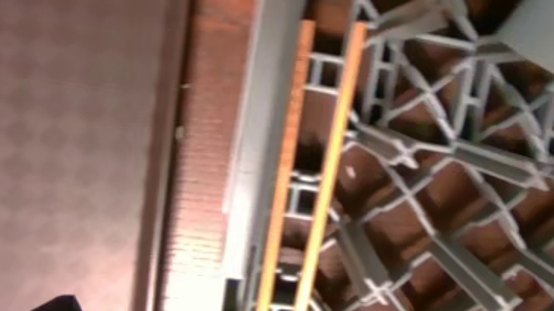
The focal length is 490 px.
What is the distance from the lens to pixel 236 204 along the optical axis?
17.4 cm

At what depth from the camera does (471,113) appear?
0.255m

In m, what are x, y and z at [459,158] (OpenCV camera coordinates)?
(0.096, 0.002, 0.252)

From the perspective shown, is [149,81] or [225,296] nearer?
[225,296]

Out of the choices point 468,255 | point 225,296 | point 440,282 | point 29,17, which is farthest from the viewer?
point 440,282

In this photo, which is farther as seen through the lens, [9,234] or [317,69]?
[9,234]

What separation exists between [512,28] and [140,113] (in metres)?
0.185

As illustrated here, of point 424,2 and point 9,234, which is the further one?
point 9,234

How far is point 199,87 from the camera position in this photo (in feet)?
0.873

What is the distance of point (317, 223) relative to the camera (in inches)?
10.03

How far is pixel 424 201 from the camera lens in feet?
0.898

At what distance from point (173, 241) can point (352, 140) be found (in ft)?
0.374

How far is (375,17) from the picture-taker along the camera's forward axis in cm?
24.8

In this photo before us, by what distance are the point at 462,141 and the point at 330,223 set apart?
83 millimetres

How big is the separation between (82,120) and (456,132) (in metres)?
0.197

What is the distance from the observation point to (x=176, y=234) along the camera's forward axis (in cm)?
27.8

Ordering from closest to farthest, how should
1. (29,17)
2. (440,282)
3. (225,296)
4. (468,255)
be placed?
(225,296) < (468,255) < (29,17) < (440,282)

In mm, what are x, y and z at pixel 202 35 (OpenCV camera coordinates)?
(-38, -63, 262)

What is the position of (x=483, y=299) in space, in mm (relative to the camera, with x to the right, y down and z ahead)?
(86, 60, 198)

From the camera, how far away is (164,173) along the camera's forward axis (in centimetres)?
26.8

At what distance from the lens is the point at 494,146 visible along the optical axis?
0.857 feet

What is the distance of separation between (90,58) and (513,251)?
0.837ft

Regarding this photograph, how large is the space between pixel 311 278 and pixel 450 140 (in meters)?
0.103
